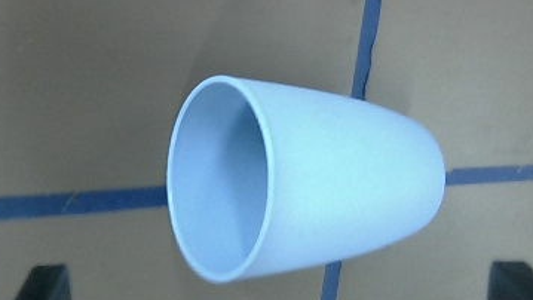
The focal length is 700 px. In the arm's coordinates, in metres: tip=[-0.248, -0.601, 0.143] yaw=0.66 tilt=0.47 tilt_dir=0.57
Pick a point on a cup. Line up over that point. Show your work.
Cup: at (290, 178)
Spot straight below the gripper: (99, 130)
Error right in the picture ≈ 0.045 m
Error up in the picture ≈ -0.004 m
Picture right, in the arm's axes = (cos(yaw), sin(yaw)) = (cos(0.66), sin(0.66)) = (0.790, 0.613)
Picture up, in the arm's axes = (-sin(yaw), cos(yaw)) = (-0.613, 0.790)
Move = error right × picture right + error up × picture up = 0.045 × (0.790, 0.613) + (-0.004) × (-0.613, 0.790) = (0.038, 0.024) m
Goal = tip + move = (-0.248, -0.601) + (0.038, 0.024) = (-0.210, -0.577) m
Length of the move = √(0.038² + 0.024²) = 0.045 m
Lined up before moving (within 0.02 m)? 0.045 ≥ 0.02, so no
